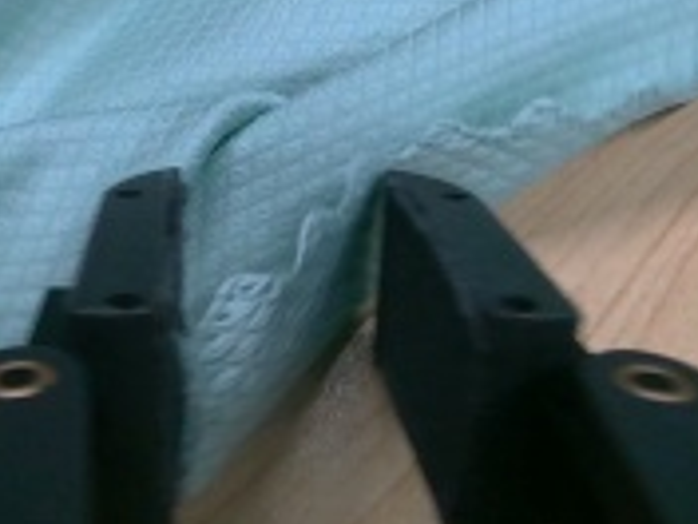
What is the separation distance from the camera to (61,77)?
0.361ft

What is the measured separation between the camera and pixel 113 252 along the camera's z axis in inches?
3.02

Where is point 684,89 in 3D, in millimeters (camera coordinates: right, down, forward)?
(40, -21, 111)

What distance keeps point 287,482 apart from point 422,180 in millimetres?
38

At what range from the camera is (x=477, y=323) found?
73mm

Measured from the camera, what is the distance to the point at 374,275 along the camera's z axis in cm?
10.0

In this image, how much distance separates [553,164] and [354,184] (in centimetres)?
2.6

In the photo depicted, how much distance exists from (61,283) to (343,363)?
0.032 meters

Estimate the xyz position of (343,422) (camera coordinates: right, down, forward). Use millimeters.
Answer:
(-1, 18, 102)

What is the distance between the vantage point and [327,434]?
101mm

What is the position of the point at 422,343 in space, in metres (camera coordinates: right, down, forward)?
(0.006, 0.007, 0.083)

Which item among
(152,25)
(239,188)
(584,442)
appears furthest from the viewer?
(152,25)

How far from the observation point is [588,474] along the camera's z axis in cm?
6.9

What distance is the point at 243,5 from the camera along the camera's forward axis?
0.383 ft

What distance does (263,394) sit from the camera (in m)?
0.094

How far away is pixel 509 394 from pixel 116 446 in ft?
0.107

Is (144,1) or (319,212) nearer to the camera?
(319,212)

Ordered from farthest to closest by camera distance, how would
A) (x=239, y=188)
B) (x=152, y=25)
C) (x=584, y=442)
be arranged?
(x=152, y=25)
(x=239, y=188)
(x=584, y=442)

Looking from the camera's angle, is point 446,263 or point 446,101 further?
point 446,101

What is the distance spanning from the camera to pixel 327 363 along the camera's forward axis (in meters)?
0.096

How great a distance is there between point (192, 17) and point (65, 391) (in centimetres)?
6.8

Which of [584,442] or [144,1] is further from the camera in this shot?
[144,1]
